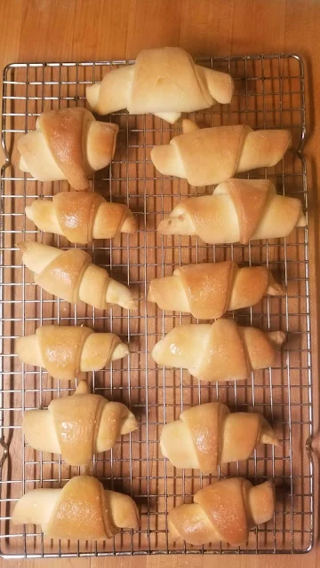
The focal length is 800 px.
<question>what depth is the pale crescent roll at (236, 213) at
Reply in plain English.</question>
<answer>That's 646 millimeters.</answer>
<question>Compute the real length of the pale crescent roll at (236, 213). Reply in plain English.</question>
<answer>Around 116 millimeters, longest side.</answer>
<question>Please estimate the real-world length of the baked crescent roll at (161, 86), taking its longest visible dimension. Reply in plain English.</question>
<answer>That's around 121 millimeters.</answer>
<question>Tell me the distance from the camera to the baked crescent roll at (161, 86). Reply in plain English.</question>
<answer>About 658 millimeters.</answer>
